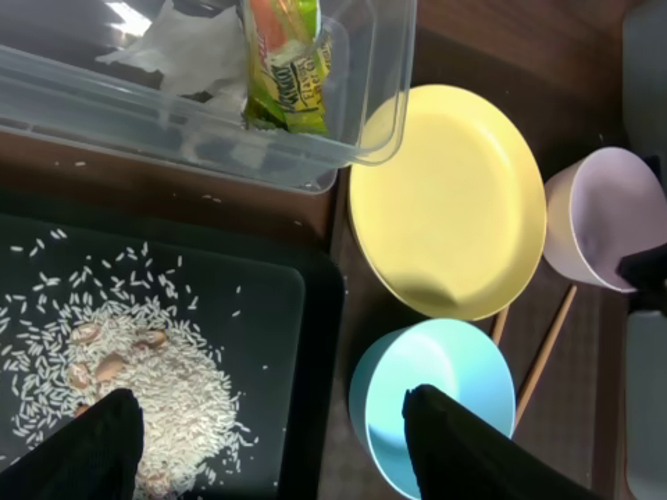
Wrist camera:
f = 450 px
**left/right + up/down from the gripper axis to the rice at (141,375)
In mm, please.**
Left: 78 millimetres, down: 119 millimetres.

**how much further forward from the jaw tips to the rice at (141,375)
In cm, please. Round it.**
14 centimetres.

